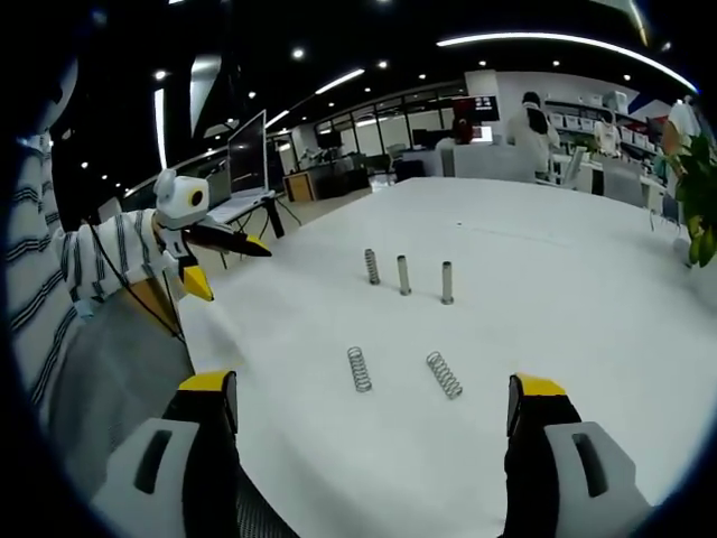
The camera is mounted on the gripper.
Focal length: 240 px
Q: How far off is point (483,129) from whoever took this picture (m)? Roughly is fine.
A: about 2.5 meters
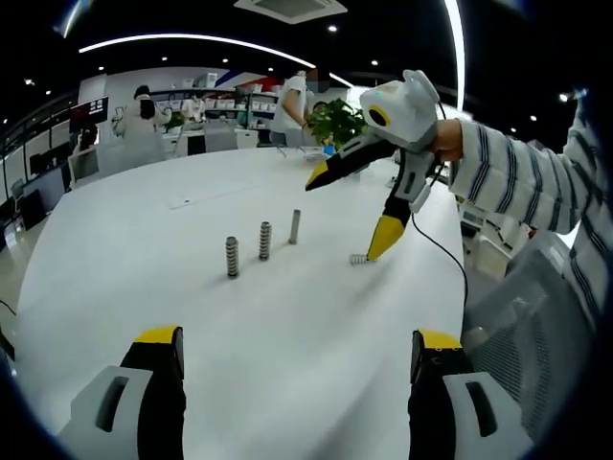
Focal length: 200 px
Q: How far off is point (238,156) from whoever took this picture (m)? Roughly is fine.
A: about 0.9 meters
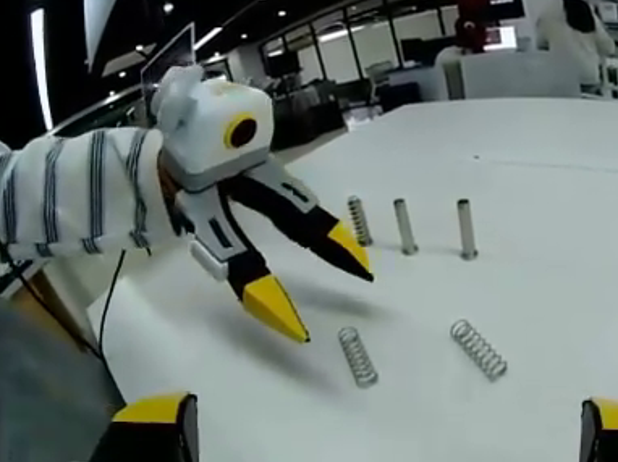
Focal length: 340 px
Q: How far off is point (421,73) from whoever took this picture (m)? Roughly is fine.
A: about 4.3 meters
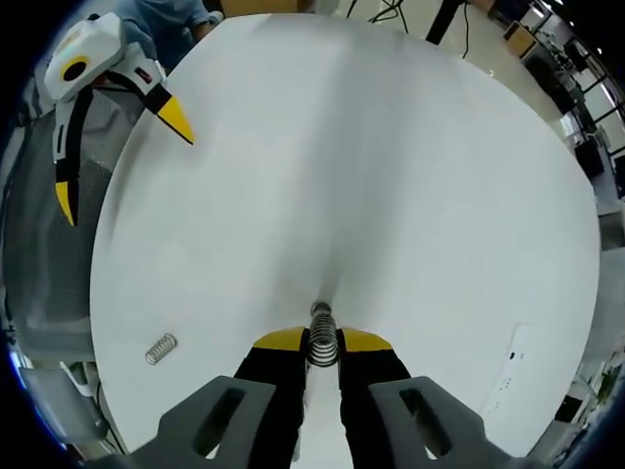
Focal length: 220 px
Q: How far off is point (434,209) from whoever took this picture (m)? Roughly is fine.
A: about 0.2 meters
